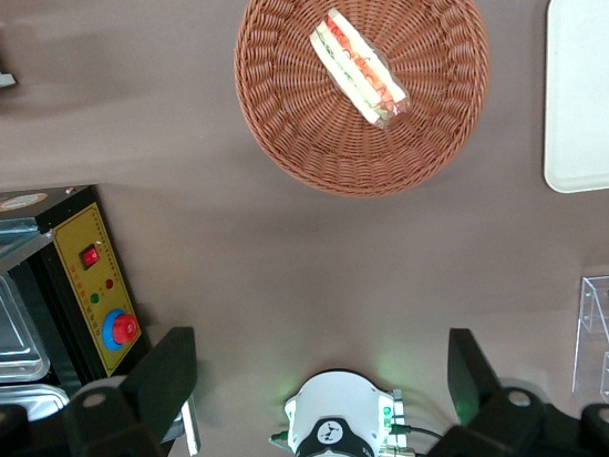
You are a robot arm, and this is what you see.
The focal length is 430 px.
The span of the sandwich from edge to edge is 51 mm.
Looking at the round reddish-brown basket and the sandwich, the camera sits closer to the sandwich.
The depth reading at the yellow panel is 591 mm.
